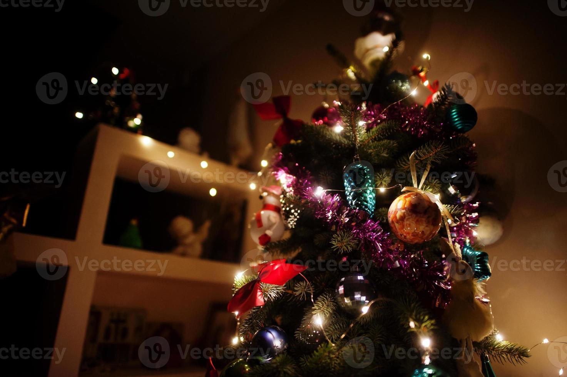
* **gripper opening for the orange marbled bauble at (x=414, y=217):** 73 mm
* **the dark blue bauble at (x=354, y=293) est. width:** 58 mm
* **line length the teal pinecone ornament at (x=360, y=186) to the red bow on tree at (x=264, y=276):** 205 mm
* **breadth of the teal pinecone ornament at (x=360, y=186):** 44 mm
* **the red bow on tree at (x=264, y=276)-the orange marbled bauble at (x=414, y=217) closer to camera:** The orange marbled bauble
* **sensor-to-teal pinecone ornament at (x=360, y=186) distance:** 583 mm
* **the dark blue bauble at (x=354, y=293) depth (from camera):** 551 mm
